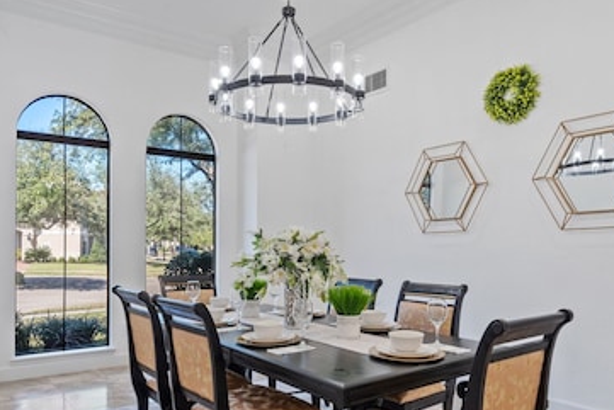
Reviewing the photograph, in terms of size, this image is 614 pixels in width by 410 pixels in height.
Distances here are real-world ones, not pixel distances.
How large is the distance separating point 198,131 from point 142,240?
1.37m

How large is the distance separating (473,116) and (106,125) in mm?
3453

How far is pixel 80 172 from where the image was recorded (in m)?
4.97

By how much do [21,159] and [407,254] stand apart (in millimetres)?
3661

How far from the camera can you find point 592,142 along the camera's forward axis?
3.48 m

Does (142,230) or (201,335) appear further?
(142,230)

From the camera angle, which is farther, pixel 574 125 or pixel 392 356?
pixel 574 125

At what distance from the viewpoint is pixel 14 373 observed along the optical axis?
4403 mm

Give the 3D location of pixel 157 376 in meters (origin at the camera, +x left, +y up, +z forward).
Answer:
(0.78, -0.90, 2.58)

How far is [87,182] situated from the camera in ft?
16.4

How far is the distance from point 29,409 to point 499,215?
3.86 m

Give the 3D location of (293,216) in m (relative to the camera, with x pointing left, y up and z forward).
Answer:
(0.16, -0.15, 5.76)

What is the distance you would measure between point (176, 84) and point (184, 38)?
475mm

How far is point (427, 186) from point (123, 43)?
3.33 metres

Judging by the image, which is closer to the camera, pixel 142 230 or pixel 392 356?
pixel 392 356

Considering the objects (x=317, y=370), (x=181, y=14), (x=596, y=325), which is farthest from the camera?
(x=181, y=14)

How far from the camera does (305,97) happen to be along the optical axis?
5956 millimetres

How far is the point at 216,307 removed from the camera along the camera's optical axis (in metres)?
3.19

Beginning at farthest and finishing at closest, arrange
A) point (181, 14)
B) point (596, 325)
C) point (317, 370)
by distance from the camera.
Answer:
point (181, 14) > point (596, 325) > point (317, 370)

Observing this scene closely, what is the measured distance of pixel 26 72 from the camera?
15.4 ft

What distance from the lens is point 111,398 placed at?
3.89 meters

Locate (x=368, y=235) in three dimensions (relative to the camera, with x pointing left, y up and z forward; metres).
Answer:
(-0.63, -0.33, 5.19)

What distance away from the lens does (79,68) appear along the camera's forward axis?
496cm
